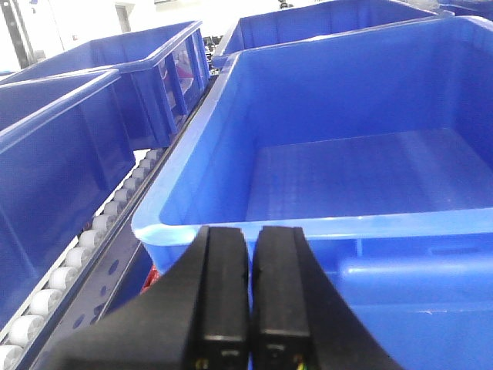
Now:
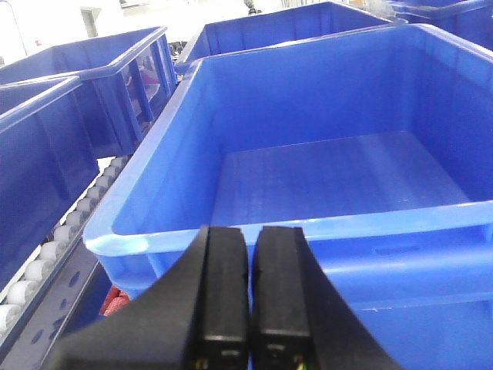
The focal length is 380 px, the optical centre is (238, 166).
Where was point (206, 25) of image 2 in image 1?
[240, 19]
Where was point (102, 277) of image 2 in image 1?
[139, 266]
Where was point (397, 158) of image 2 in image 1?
[439, 156]
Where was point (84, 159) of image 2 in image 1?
[121, 151]
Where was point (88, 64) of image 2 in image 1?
[126, 58]
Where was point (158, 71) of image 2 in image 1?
[192, 65]
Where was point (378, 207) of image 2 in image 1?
[420, 207]
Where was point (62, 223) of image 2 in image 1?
[100, 213]
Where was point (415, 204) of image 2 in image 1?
[459, 204]
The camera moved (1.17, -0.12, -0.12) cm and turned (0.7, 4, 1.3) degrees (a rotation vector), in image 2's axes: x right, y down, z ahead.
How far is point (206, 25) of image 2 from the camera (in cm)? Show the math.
Same point in image 1: (240, 19)
Lens distortion: small
With the camera's turn undone = (240, 19) rotated by (-0.7, -4, -1.3) degrees = (210, 24)
Shift in x = 210 - 206 = 4 px, too small to triangulate
Depth by eye ≈ 95.8 cm
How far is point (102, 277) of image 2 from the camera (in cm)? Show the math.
Same point in image 1: (139, 266)
Lens distortion: small
With the camera's turn undone = (139, 266) rotated by (-0.7, -4, -1.3) degrees = (112, 276)
Shift in x = 112 - 102 = 10 px
Pixels from centre = 112 - 238 = -126 px
Depth = (focal length · move right - pixels from centre · move ahead) / shift = (380 · 1.17 - (-126) · (-0.12)) / 10 = (444.6 - 15.12) / 10 = 429.48 / 10 = 42.9 cm
